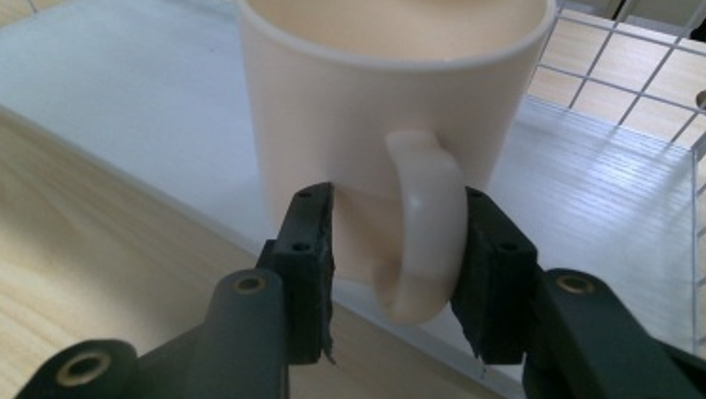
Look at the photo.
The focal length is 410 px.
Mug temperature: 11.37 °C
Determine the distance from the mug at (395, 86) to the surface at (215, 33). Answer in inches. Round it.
Around 9in.
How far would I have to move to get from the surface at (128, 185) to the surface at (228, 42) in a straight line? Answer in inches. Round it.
They're about 4in apart.
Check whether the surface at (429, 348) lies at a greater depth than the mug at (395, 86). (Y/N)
Y.
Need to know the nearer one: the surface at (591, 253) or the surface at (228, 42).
The nearer one is the surface at (591, 253).
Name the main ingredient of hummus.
Chickpeas.
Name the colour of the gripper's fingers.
The gripper's fingers are black.
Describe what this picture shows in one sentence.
A black two-fingered gripper is positioned around the handle of a cream mug that sits on a pale board, with light wood below and a white wire grid to the right.
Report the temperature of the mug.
The mug's temperature is 11.37 °C.
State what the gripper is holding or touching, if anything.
The gripper's fingers are around the handle of a mug, and appear to be touching it.
